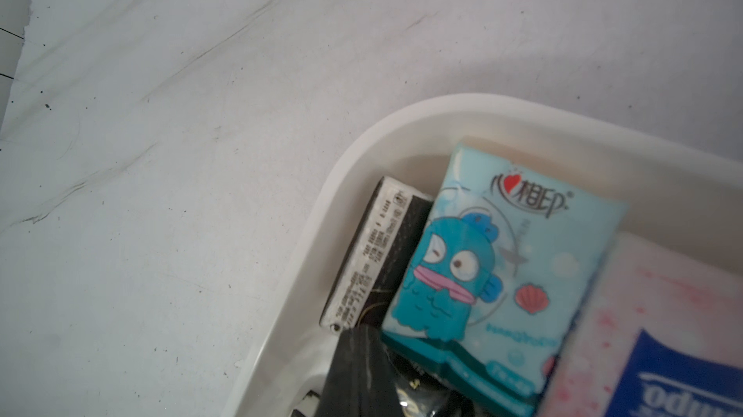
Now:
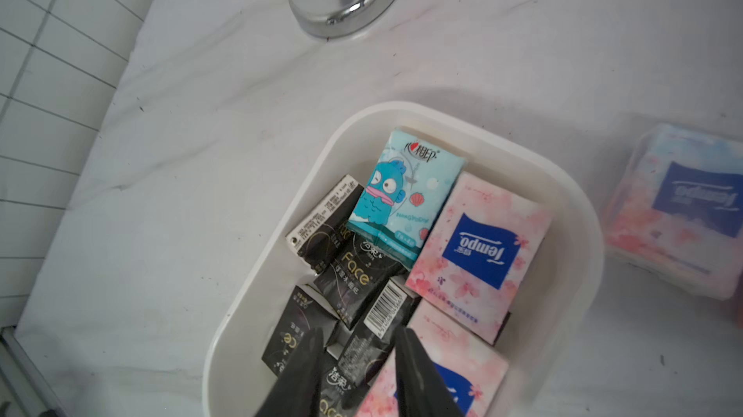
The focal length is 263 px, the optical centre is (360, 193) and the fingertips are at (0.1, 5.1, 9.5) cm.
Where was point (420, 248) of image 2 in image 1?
[540, 395]
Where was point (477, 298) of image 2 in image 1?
out of view
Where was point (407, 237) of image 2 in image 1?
[516, 377]
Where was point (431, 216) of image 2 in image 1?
[562, 330]
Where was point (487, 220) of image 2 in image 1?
[708, 350]
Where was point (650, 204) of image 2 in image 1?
out of view
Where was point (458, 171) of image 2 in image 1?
[613, 233]
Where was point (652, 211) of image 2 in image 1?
out of view
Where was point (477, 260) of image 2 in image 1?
out of view
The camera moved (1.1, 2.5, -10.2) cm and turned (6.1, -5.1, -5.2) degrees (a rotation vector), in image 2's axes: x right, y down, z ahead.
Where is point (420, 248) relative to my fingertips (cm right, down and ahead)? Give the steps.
Same point in image 1: (540, 395)
Lens distortion: small
Without the rotation = (540, 395) rotated by (-6.1, 5.1, 5.2) degrees = (574, 481)
Parallax in y = 481 - 248 = 233 px
Pixels from centre = 481 - 193 = 288 px
Depth = (focal length × move down - pixels from centre × move ahead) / parallax = (263 × 2.5 - 288 × (-10.2)) / 233 = (657.5 - (-2937.6)) / 233 = 3595.1 / 233 = 15.4 cm
Right of the camera ≈ 3.5 cm
Down from the camera ≈ 3.0 cm
Offset = (right, down, depth) - fingertips = (3.5, 3.0, 15.4) - (0.1, 5.1, 9.5) = (3.4, -2.1, 5.9) cm
Between the fingers? no
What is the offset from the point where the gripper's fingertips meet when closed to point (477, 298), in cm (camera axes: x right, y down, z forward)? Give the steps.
Same point in image 1: out of view, so can't triangulate
Depth ≈ 14.4 cm
Right of the camera ≈ 6.4 cm
Down from the camera ≈ 5.4 cm
Offset = (right, down, depth) - fingertips = (6.4, 5.4, 14.4) - (0.1, 5.1, 9.5) = (6.3, 0.3, 4.9) cm
Between the fingers? no
